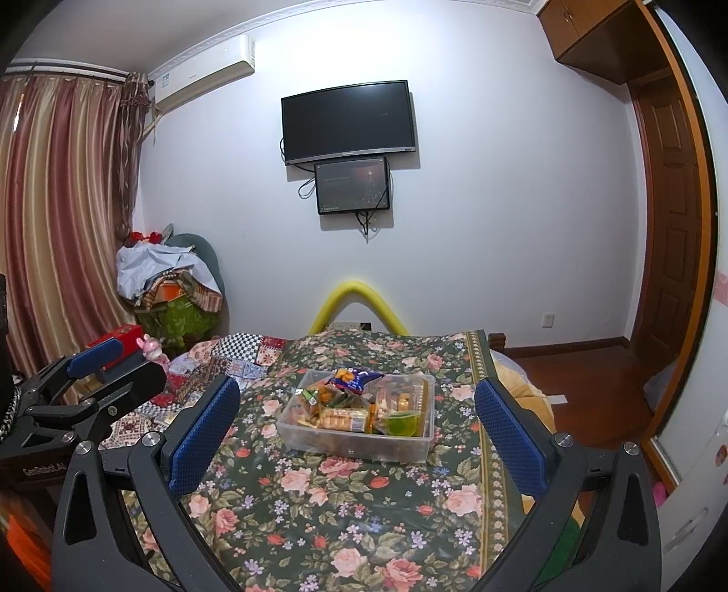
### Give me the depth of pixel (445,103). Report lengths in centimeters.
Around 120.0 cm

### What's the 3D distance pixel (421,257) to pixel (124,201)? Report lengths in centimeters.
Around 204.9 cm

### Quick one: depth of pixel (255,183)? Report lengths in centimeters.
Around 151.1 cm

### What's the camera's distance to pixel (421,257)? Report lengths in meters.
Around 1.507 m

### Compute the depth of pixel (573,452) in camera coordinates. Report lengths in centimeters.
Around 5.5 cm

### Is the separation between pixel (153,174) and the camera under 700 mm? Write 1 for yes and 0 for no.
0

